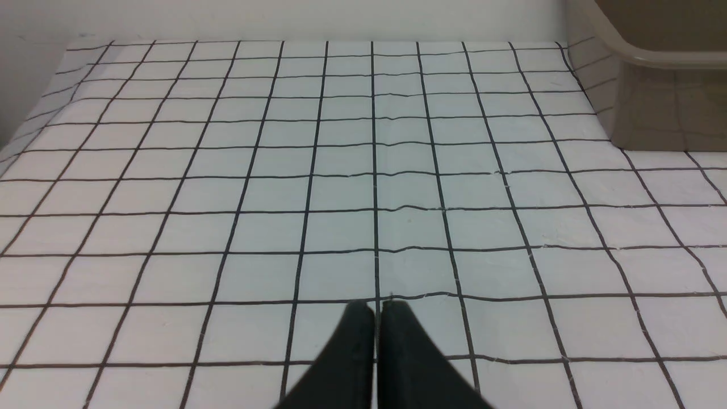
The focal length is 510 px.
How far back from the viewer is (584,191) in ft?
1.11

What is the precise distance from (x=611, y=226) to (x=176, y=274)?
0.853 ft

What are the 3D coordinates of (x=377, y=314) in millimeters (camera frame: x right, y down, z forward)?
(6, 52, 256)

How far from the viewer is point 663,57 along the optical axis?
316mm

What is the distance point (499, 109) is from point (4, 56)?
0.51 meters

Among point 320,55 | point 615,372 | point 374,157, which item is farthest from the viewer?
point 320,55

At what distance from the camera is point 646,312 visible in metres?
0.27

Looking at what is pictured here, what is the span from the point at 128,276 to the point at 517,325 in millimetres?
215

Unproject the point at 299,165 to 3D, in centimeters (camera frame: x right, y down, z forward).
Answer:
(-4.7, -3.3, 36.6)

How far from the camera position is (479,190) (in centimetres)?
34.3

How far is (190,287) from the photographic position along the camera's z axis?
0.938 ft

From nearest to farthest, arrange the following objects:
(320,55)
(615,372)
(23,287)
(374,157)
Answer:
(615,372) < (23,287) < (374,157) < (320,55)

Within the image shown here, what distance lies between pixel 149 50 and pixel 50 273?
0.935 feet

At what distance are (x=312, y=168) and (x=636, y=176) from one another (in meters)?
0.22

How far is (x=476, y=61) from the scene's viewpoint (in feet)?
1.56

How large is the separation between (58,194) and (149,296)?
12.4 centimetres

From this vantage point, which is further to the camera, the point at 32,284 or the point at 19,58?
the point at 19,58

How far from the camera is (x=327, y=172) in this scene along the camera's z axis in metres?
0.36

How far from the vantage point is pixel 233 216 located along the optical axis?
32.9cm

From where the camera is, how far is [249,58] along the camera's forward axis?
48.7cm

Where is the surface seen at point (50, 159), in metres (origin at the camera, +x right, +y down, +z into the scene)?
(-0.230, -0.038, 0.376)

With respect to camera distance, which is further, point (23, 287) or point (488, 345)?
point (23, 287)

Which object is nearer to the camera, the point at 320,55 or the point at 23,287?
the point at 23,287
